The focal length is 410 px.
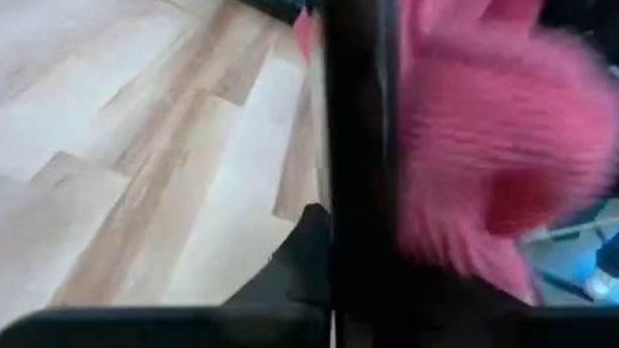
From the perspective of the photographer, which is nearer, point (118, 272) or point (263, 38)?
point (118, 272)

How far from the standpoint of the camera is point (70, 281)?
0.207 m

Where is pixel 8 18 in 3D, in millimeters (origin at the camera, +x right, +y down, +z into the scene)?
(-237, -123, 317)

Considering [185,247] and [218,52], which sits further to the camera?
[218,52]

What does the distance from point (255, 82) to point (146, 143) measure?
0.501ft

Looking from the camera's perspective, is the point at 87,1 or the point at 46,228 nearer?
the point at 46,228

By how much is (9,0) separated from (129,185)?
0.713 feet

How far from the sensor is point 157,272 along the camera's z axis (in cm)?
22.7

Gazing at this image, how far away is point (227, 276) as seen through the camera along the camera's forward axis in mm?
244

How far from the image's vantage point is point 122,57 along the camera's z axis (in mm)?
344

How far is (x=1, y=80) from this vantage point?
271mm

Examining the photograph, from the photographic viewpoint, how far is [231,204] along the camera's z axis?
283mm

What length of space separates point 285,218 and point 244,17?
32.0 cm

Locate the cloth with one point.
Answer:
(500, 142)

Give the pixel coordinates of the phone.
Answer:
(356, 115)

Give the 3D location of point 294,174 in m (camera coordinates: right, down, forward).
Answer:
(-0.012, 0.000, 0.335)

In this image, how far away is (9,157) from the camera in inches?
9.24

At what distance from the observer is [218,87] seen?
37.5 cm

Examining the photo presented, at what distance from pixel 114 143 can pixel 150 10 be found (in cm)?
21.2
